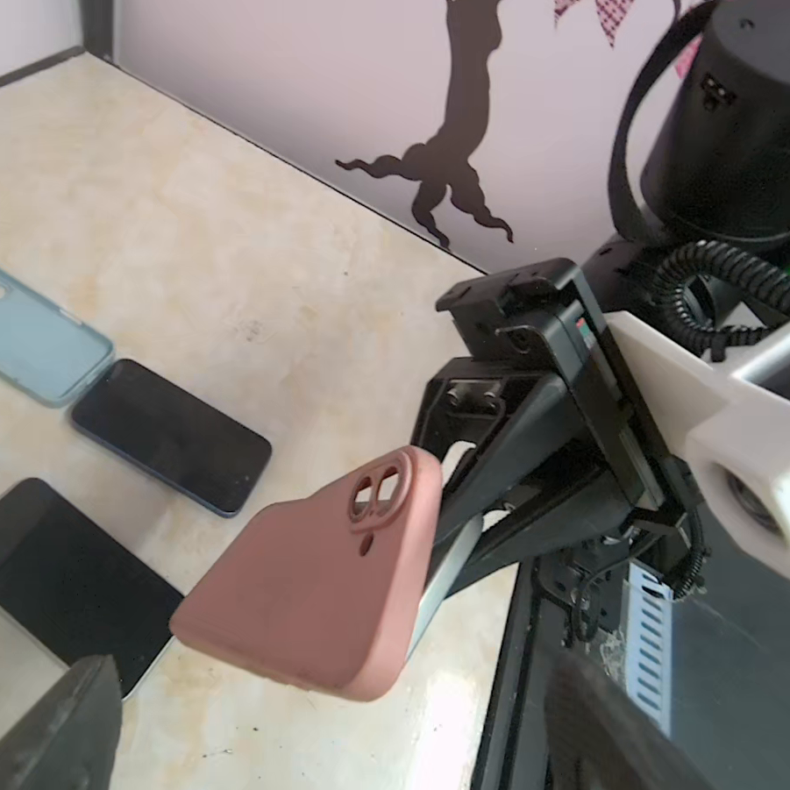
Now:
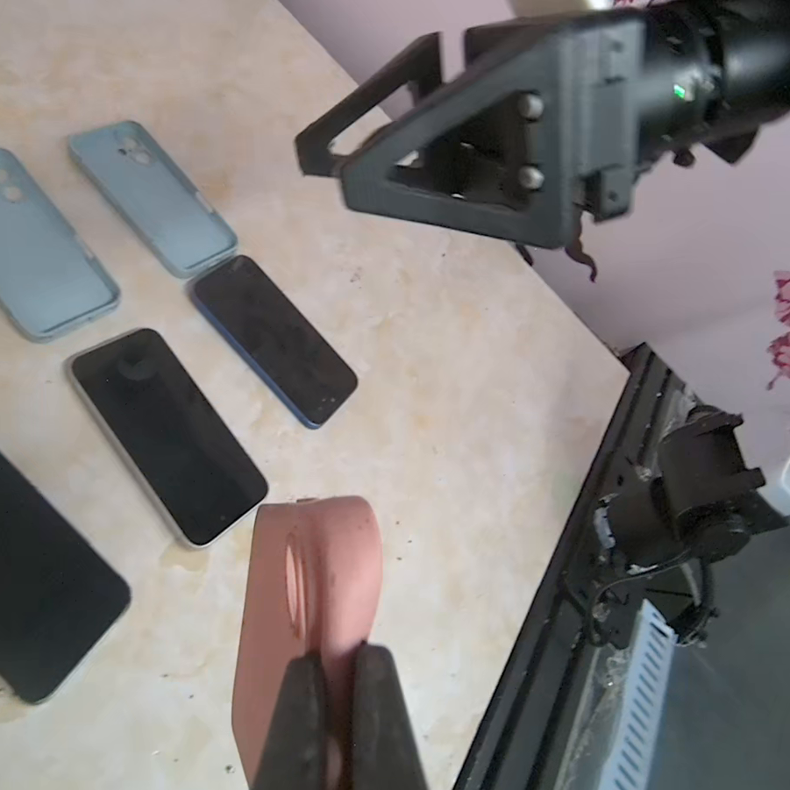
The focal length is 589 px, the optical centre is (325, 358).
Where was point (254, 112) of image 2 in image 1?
[114, 198]
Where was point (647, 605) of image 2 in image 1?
[634, 569]
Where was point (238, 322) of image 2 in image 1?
[129, 433]
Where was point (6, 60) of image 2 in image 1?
out of view
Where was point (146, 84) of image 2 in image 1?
out of view
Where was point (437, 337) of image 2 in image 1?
[351, 364]
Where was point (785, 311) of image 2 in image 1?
hidden
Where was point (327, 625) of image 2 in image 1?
moved
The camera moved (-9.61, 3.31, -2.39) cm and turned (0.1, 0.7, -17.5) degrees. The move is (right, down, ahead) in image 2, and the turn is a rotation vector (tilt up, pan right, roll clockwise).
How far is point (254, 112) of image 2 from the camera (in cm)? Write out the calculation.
Match in image 1: (114, 198)
Lens distortion: small, but non-square pixels can throw off triangulation
Depth: about 64.0 cm
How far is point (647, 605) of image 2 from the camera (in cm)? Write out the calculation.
Match in image 1: (634, 569)
Lens distortion: small, but non-square pixels can throw off triangulation
Depth: about 53.0 cm
